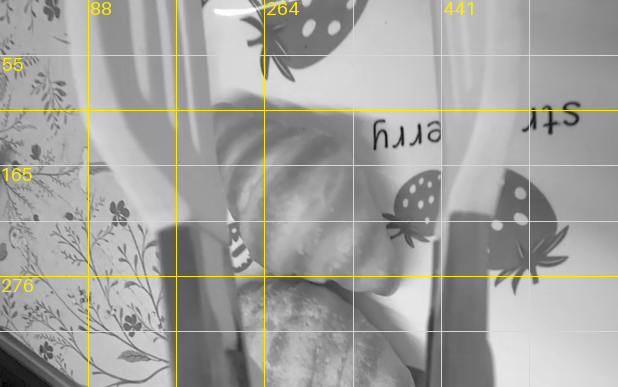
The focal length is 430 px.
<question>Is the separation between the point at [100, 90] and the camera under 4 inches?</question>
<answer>yes</answer>
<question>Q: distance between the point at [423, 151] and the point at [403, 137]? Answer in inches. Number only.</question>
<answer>0.5</answer>
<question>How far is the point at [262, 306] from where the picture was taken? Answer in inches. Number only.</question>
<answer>9.2</answer>
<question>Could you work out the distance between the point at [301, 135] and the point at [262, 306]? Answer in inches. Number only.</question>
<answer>3.5</answer>
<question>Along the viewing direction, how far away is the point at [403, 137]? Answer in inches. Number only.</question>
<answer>9.8</answer>
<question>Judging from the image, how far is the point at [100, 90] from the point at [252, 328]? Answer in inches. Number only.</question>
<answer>7.1</answer>
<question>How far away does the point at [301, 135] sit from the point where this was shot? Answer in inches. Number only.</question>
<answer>9.2</answer>
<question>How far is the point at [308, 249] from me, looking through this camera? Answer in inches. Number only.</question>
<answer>8.8</answer>
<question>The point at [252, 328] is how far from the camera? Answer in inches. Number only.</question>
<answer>9.0</answer>
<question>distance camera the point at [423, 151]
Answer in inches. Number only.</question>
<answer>9.5</answer>
